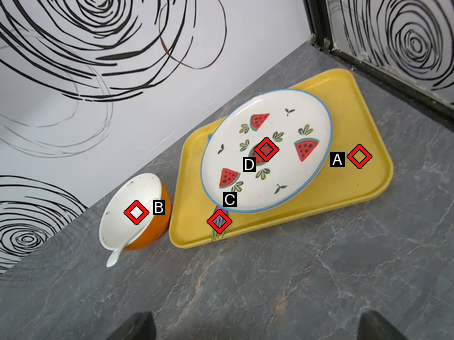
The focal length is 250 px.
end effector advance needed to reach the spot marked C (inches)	8.7
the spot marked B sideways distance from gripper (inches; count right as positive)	-8.0
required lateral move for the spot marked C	left
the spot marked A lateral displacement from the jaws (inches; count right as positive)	4.9
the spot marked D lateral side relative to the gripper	right
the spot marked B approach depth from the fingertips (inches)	11.1
